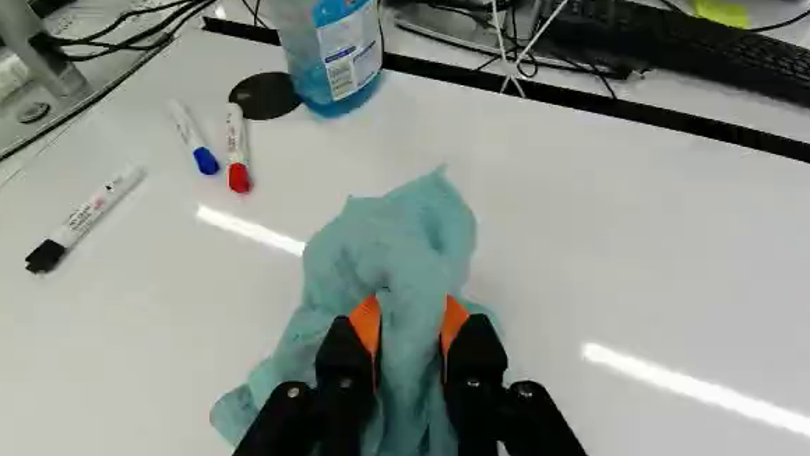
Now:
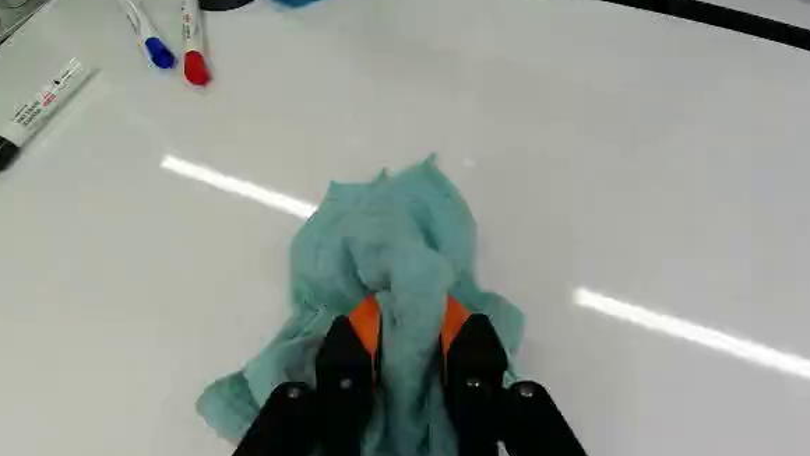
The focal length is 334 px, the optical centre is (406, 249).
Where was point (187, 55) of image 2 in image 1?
[232, 166]
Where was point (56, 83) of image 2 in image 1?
[108, 188]
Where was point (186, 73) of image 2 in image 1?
[230, 183]
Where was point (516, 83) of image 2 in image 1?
[531, 197]
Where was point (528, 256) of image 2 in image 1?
[551, 378]
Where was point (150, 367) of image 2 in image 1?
out of view
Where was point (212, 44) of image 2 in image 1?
[255, 152]
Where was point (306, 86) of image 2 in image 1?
[339, 195]
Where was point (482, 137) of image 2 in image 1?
[502, 251]
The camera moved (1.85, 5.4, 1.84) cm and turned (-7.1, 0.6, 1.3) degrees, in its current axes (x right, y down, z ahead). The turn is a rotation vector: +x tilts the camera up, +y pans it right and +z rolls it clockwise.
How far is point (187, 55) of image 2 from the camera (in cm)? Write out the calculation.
Same point in image 1: (232, 166)
Lens distortion: small
With the camera's turn undone = (232, 166) rotated by (7.1, -0.6, -1.3) degrees = (218, 124)
Shift in y = 124 - 55 = 69 px
Pixels from centre = 124 - 249 = -125 px
Depth = (focal length * move down - pixels from centre * move ahead) / shift = (334 * 5.4 - (-125) * 1.84) / 69 = (1803.6 - (-230)) / 69 = 2033.6 / 69 = 29.5 cm
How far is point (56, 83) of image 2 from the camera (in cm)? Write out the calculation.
Same point in image 1: (108, 188)
Lens distortion: too large to triangulate
Depth: about 28.1 cm
